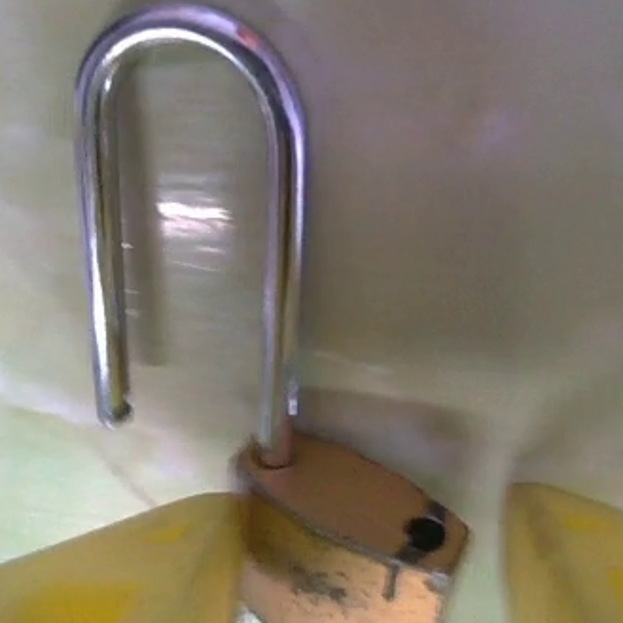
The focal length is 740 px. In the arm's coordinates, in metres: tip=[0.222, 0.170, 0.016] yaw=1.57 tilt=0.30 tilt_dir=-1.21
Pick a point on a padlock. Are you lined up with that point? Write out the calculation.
Padlock: pixel (345, 555)
Where the gripper would land: (373, 523)
Gap right in the picture ≈ -0.001 m
Gap up in the picture ≈ 0.004 m
Picture right, in the arm's axes = (cos(yaw), sin(yaw)) = (cos(1.57), sin(1.57)) = (0.001, 1.000)
Picture up, in the arm's axes = (-sin(yaw), cos(yaw)) = (-1.000, 0.001)
Move = gap right * picture right + gap up * picture up = -0.001 * (0.001, 1.000) + 0.004 * (-1.000, 0.001) = (-0.004, -0.001) m
Target = tip + move = (0.222, 0.170) + (-0.004, -0.001) = (0.218, 0.169) m
Distance to move = sqrt((-0.004)^2 + (-0.001)^2) = 0.004 m
Lined up (within 0.02 m)? 0.004 < 0.02, so yes
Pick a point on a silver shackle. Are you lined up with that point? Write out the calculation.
Silver shackle: pixel (190, 25)
Where the gripper would land: (373, 523)
Gap right in the picture ≈ -0.018 m
Gap up in the picture ≈ 0.061 m
Picture right, in the arm's axes = (cos(yaw), sin(yaw)) = (cos(1.57), sin(1.57)) = (0.001, 1.000)
Picture up, in the arm's axes = (-sin(yaw), cos(yaw)) = (-1.000, 0.001)
Move = gap right * picture right + gap up * picture up = -0.018 * (0.001, 1.000) + 0.061 * (-1.000, 0.001) = (-0.061, -0.018) m
Target = tip + move = (0.222, 0.170) + (-0.061, -0.018) = (0.161, 0.152) m
Distance to move = sqrt((-0.061)^2 + (-0.018)^2) = 0.064 m
Lined up (within 0.02 m)? 0.064 >= 0.02, so no
